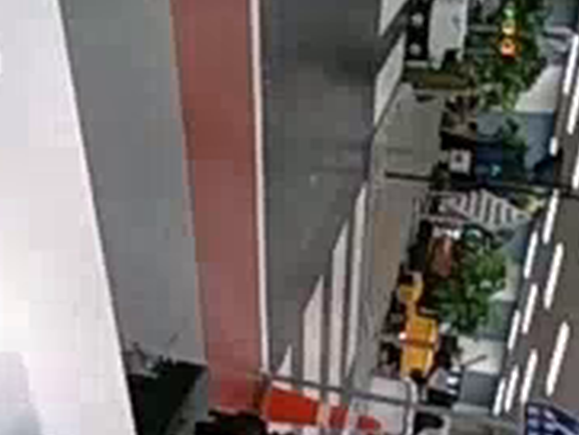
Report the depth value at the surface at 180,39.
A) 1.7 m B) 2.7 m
B)
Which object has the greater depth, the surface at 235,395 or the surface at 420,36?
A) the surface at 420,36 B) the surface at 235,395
A)
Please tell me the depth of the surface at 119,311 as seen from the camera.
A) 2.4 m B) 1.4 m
A)
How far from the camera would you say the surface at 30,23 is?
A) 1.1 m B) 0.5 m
B)
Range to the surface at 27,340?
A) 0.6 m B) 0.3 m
A)
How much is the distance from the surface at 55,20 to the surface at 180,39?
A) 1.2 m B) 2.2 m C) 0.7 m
B)
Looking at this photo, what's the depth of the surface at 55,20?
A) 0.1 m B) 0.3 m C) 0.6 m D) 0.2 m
C)
